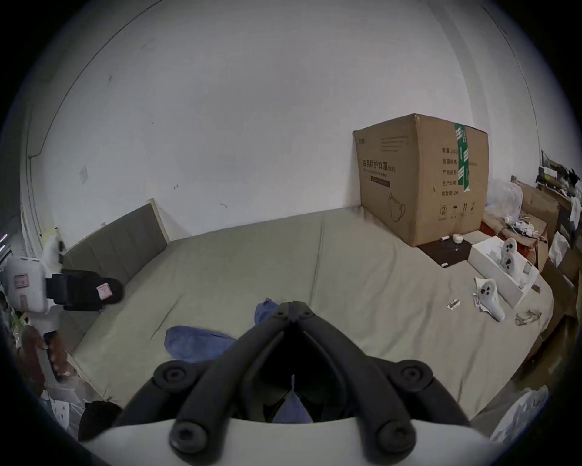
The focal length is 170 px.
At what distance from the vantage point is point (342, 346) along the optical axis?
0.062m

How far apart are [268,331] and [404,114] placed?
1.424m

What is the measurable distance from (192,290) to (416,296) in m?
0.750

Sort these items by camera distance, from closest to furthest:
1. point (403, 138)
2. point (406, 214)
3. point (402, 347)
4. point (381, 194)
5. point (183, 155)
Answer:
point (402, 347), point (403, 138), point (406, 214), point (381, 194), point (183, 155)

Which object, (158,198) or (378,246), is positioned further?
(158,198)

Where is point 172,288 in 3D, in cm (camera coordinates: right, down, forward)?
(-50.9, 23.5, 60.3)

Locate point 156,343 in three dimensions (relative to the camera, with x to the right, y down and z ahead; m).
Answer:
(-0.408, 0.335, 0.342)

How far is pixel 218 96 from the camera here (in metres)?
0.800

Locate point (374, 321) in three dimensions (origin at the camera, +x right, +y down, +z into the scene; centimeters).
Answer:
(20.0, 20.9, 34.5)

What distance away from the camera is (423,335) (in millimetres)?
262

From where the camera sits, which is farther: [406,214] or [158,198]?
[158,198]

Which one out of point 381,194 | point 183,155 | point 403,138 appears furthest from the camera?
point 183,155

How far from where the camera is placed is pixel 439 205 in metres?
0.501

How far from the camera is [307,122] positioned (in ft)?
2.980

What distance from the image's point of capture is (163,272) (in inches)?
28.95

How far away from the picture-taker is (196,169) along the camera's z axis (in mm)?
1001

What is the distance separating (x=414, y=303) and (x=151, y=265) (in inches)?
50.99

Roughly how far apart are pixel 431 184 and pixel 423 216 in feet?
0.410

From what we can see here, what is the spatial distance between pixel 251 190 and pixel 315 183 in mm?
417

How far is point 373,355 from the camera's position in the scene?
0.880 feet

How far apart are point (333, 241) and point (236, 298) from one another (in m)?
0.453

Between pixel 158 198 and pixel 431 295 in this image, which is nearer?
pixel 431 295

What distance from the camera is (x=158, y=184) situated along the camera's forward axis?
3.352 ft
